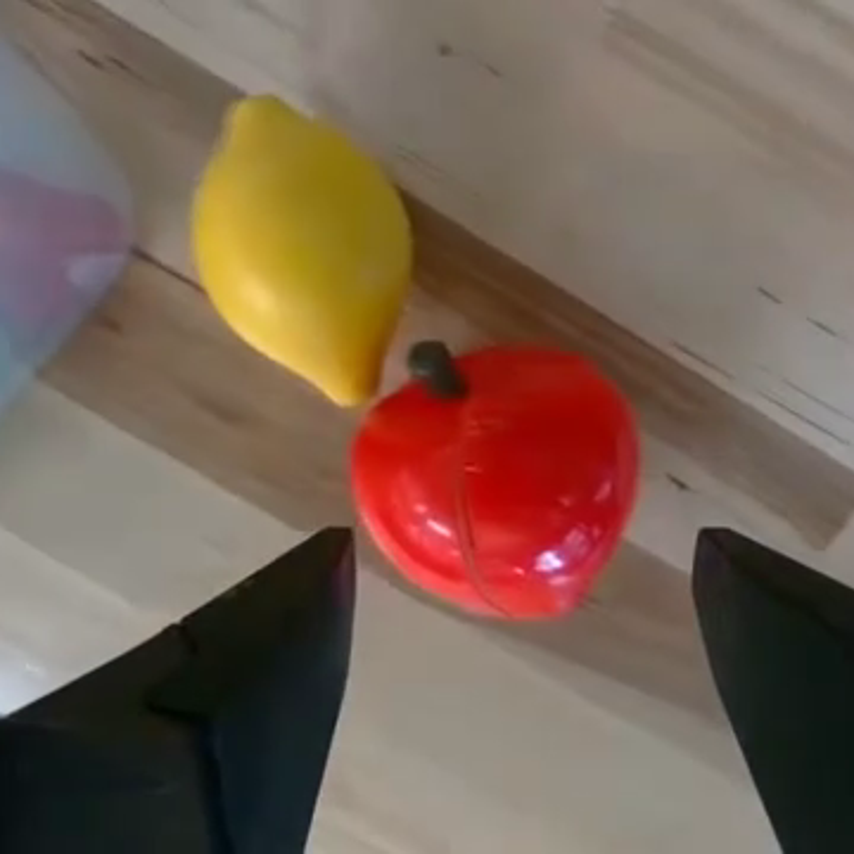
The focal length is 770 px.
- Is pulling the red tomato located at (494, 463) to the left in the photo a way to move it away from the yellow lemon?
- no
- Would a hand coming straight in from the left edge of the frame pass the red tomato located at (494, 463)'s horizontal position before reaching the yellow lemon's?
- no
